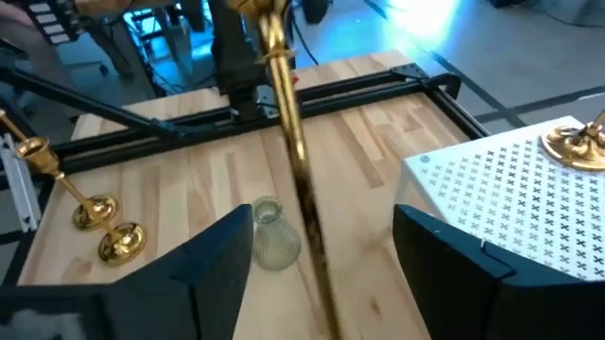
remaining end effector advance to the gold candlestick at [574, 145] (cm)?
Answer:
20.2 centimetres
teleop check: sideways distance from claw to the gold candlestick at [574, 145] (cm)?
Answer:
right: 26.8 centimetres
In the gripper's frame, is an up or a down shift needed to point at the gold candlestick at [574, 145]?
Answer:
down
